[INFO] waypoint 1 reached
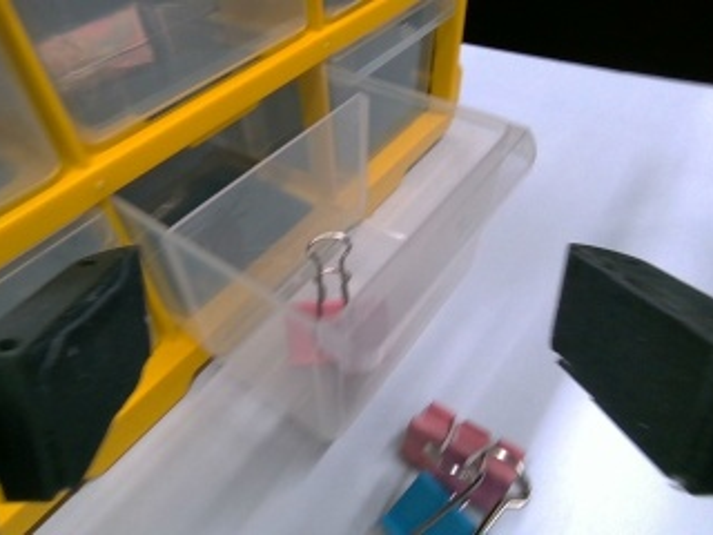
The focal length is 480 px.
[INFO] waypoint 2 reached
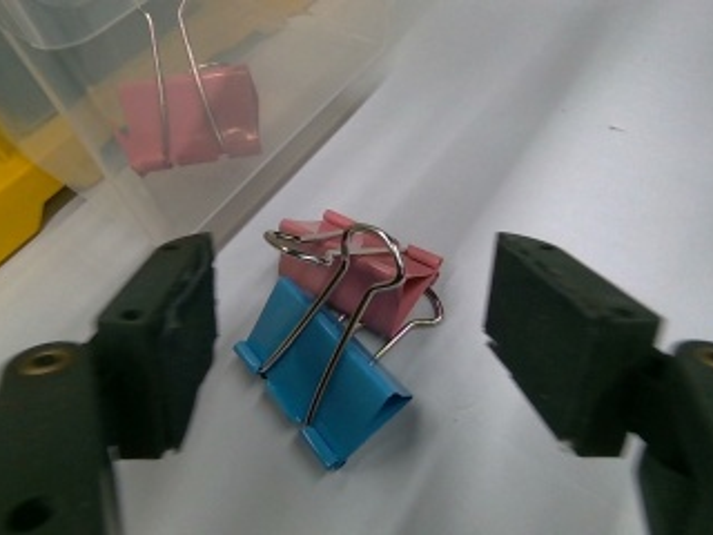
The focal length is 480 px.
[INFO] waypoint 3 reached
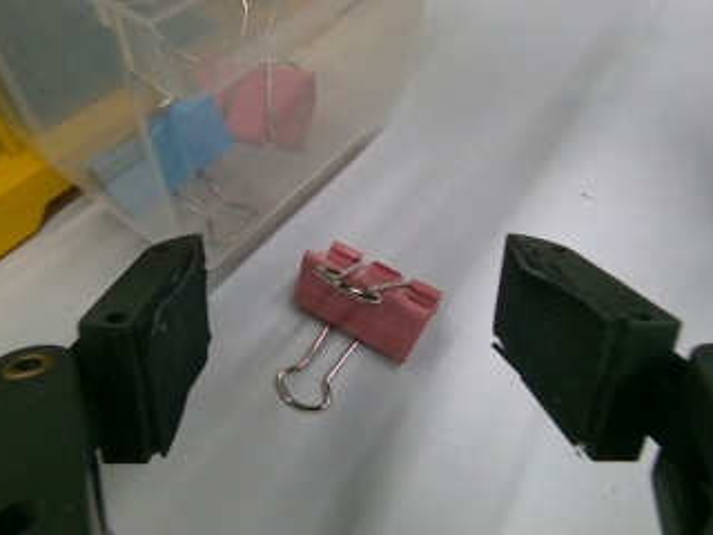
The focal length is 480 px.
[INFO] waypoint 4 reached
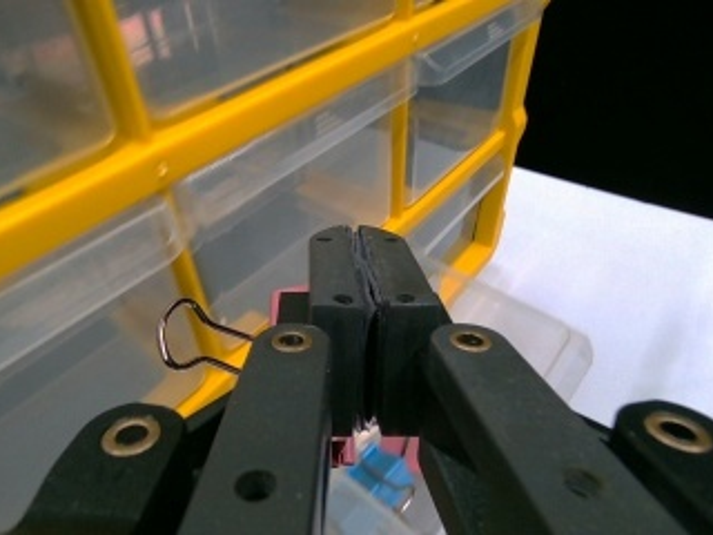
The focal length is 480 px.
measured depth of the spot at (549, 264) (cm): 40.8
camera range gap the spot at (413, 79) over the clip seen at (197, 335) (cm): 3.4
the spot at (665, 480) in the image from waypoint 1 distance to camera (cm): 19.5
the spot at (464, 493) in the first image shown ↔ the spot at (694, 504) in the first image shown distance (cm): 9.0
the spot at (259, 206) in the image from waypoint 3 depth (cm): 14.5
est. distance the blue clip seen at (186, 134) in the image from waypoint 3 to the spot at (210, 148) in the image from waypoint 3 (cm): 1.0
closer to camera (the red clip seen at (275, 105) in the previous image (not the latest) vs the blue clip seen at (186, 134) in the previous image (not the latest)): blue clip
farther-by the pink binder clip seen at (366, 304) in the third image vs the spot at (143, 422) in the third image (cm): 7.4
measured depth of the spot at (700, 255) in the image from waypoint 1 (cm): 27.9
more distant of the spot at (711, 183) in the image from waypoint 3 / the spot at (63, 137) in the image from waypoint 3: spot at (711, 183) in the image from waypoint 3
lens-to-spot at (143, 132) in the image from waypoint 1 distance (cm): 15.9
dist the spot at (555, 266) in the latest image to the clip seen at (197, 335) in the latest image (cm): 32.6
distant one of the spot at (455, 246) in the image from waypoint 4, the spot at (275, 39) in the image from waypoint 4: spot at (455, 246) in the image from waypoint 4
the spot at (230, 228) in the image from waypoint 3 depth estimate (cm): 13.8
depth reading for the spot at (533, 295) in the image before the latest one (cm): 9.3
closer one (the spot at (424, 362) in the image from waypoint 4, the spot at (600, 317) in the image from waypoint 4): spot at (424, 362) in the image from waypoint 4
